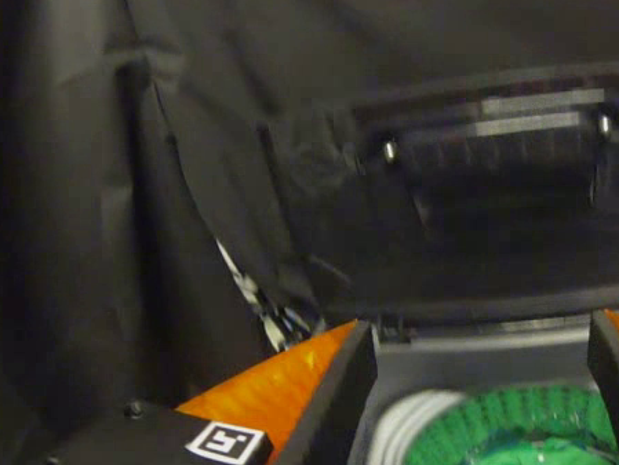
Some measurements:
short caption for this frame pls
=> Gripper over a green ribbed object near black sheeting
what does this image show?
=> A wrist-camera view of a gripper with black and orange fingers above a round green ribbed object on a grey surface, with black sheeting and a dark plastic structure behind it.
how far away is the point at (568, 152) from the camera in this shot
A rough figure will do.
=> 26 cm.
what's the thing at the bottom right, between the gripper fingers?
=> round green ribbed object
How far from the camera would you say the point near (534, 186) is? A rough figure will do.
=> 29 cm.
